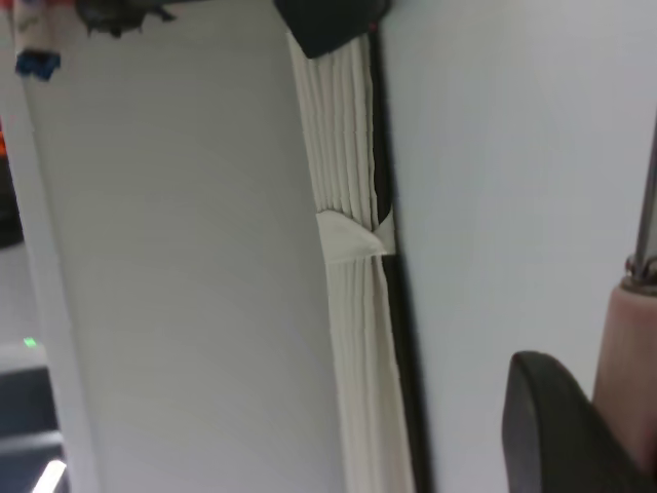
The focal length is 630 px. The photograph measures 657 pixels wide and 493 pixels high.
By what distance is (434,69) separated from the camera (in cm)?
92.1

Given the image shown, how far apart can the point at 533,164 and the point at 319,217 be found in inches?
23.26

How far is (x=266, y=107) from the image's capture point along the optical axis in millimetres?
1368

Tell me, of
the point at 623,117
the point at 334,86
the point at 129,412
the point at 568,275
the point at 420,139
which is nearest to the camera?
the point at 623,117

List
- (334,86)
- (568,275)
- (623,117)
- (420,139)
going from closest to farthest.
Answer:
(623,117) → (568,275) → (420,139) → (334,86)

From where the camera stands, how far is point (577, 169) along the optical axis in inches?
24.23

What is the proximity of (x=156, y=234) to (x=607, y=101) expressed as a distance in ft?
3.31

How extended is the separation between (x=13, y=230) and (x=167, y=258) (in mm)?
2215

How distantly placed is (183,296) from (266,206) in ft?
0.87

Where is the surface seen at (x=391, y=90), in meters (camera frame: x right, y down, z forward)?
(0.100, -0.290, 1.119)

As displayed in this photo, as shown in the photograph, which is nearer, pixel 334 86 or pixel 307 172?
pixel 334 86

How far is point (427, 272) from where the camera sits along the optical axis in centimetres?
106.8

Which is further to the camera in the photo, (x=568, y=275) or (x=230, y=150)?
(x=230, y=150)

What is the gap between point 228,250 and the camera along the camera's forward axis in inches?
54.17

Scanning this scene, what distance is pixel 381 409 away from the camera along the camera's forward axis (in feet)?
3.88

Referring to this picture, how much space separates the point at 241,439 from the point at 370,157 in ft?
2.27

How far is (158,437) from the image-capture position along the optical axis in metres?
1.36

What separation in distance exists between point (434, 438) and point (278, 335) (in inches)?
16.86

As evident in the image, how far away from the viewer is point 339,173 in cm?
119.3

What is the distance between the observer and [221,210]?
53.87 inches

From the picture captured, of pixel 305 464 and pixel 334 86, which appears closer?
pixel 334 86

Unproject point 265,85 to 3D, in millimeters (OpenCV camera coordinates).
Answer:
(-151, -364, 1363)

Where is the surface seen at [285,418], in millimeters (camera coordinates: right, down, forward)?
(-112, 371, 1420)
